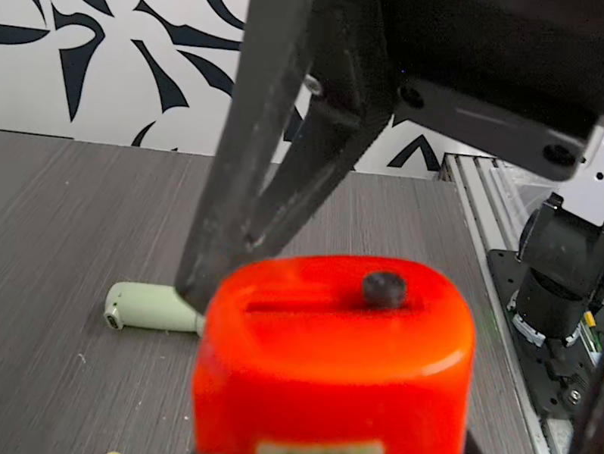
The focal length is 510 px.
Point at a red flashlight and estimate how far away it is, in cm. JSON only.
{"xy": [332, 380], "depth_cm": 5.8}
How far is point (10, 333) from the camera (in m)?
0.467
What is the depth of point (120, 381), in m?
0.440
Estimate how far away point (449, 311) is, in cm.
6.9
